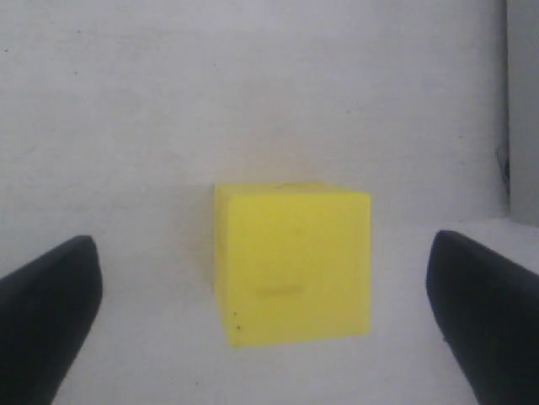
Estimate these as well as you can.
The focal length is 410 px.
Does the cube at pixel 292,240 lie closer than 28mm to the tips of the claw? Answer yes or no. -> no
